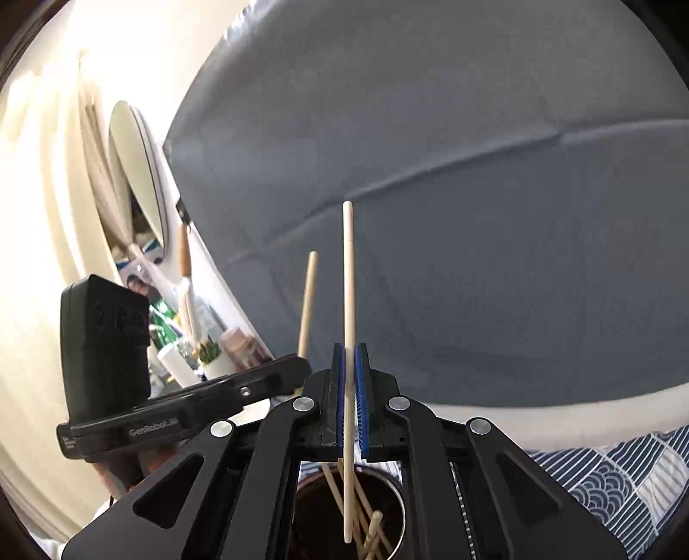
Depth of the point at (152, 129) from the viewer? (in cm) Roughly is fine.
Maybe 41 cm.
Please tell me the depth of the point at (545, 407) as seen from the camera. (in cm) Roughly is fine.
Approximately 24 cm.
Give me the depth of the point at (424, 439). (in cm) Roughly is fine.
Looks like 6 cm.
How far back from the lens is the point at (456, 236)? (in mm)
Its depth is about 211 mm.
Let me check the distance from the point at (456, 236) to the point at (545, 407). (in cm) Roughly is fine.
Estimated: 26 cm.
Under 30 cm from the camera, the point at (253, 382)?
Yes
